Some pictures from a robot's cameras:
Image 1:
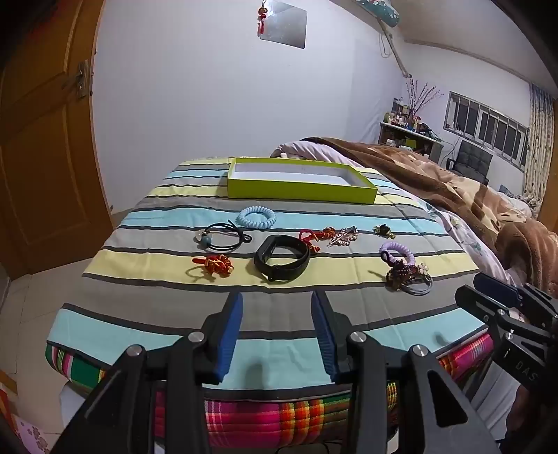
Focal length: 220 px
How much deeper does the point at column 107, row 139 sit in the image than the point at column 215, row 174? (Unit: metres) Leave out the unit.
0.409
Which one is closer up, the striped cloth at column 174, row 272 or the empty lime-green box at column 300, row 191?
striped cloth
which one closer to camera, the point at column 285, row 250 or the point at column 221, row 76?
point at column 285, row 250
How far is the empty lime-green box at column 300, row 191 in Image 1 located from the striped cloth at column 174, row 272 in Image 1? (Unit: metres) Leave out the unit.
0.240
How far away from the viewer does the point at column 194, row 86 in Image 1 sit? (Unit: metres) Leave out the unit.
0.977
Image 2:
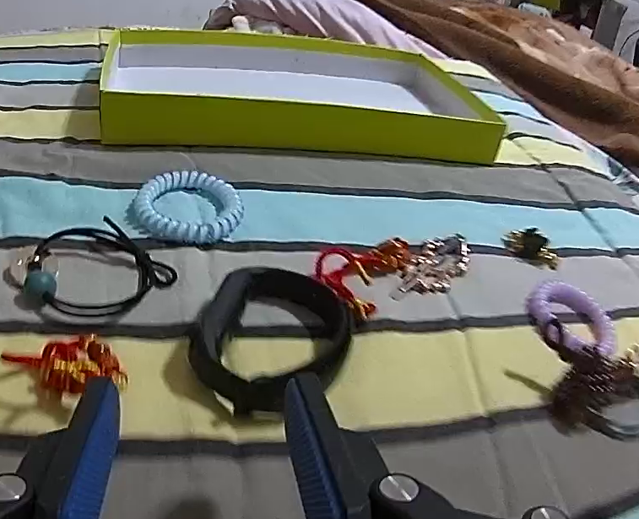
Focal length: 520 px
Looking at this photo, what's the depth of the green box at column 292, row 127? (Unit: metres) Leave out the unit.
0.305
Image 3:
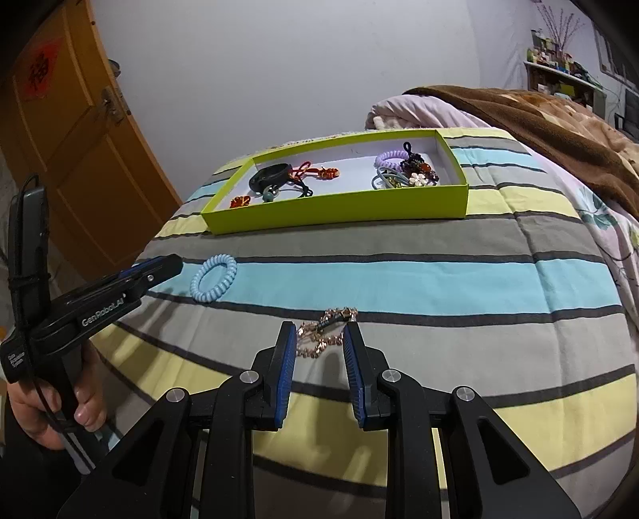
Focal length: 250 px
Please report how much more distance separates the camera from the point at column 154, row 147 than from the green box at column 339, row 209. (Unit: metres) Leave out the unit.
0.796
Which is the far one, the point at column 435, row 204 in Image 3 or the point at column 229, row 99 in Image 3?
point at column 229, row 99 in Image 3
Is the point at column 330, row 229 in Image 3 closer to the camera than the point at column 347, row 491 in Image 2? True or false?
False.
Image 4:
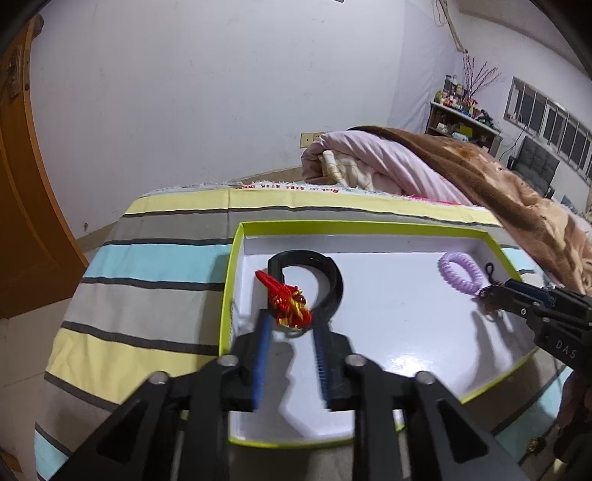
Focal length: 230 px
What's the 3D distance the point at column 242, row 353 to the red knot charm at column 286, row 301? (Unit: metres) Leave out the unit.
0.047
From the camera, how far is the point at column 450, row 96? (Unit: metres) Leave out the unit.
1.587
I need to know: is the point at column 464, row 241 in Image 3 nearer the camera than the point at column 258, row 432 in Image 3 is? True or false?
False.
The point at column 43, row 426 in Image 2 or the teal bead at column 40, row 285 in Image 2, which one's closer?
point at column 43, row 426 in Image 2
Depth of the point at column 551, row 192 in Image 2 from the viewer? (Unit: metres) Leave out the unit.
0.358
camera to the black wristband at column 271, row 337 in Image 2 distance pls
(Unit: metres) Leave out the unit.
0.196
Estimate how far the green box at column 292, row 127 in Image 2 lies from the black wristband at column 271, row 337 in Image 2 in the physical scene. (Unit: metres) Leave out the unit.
0.154
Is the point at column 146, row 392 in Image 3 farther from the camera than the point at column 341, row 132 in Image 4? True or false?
False.
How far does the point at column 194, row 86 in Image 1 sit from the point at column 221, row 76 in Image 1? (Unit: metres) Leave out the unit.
0.184
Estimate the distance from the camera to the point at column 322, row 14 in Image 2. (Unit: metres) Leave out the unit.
0.721
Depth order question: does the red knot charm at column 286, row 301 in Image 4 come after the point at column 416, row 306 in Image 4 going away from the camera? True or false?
False.
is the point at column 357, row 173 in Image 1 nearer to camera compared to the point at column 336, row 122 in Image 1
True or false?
True.
